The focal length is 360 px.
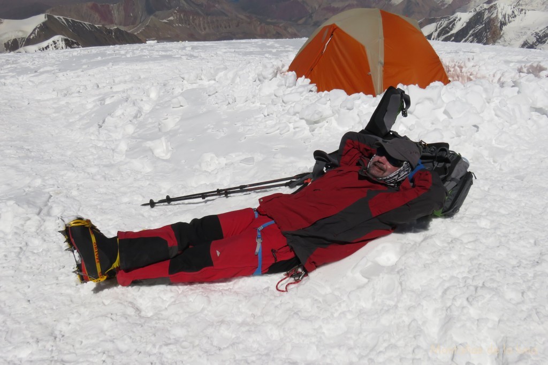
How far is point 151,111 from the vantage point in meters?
6.70

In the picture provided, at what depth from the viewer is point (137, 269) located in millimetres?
2729

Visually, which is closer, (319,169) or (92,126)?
(319,169)

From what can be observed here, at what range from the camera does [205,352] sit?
226cm

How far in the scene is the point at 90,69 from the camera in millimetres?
9312

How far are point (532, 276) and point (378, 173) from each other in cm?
127

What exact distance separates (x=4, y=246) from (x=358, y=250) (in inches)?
122

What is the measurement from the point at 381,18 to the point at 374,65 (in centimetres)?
113

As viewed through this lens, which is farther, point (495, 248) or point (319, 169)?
point (319, 169)

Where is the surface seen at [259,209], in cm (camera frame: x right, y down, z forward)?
(-13, 24, 321)

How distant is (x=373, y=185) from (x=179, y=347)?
6.30 feet

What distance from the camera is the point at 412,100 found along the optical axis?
5.03 m

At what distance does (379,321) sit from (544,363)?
2.84 feet

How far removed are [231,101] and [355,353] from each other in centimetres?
521

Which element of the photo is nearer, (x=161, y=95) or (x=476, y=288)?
(x=476, y=288)

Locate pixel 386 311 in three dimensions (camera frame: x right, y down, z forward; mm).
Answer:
(743, 850, 2367)

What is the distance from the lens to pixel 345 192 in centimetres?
302

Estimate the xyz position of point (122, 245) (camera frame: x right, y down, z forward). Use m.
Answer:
(-1.13, 0.47, 2.68)

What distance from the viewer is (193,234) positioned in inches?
116

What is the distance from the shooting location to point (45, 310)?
2.55 metres

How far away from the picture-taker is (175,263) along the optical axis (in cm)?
275

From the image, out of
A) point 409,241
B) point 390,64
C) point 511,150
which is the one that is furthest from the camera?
point 390,64

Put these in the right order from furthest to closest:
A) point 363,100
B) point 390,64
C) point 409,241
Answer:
point 390,64 → point 363,100 → point 409,241
